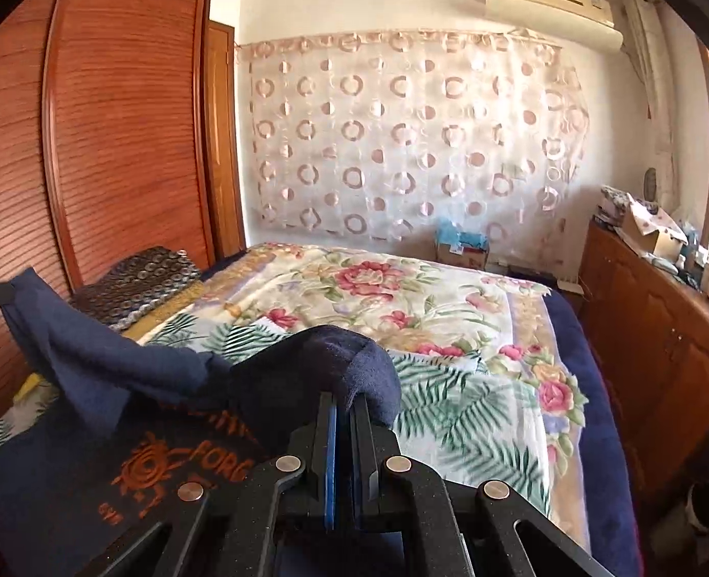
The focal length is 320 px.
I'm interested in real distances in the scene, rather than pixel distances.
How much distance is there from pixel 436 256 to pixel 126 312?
65.35 inches

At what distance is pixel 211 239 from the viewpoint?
129.8 cm

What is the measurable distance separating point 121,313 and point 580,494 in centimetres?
77.9

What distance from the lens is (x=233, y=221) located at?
84.14 inches

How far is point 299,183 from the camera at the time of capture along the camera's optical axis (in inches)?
79.76

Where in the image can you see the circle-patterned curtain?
(410,141)

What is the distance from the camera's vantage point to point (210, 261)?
131.2cm

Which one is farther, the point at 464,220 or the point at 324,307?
the point at 464,220

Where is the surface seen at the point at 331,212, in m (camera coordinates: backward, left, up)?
(-2.041, 0.146, 0.494)

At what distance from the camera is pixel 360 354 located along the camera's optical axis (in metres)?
0.126

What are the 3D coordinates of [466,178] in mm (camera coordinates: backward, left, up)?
(-1719, -648, 654)

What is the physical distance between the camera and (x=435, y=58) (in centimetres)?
146.6

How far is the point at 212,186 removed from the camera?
1.212 meters

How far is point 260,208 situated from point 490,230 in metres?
1.538

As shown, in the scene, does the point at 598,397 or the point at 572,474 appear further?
the point at 598,397

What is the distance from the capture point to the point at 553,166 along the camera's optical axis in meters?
1.497

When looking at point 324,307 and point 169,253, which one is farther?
point 324,307

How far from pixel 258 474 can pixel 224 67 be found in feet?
7.820
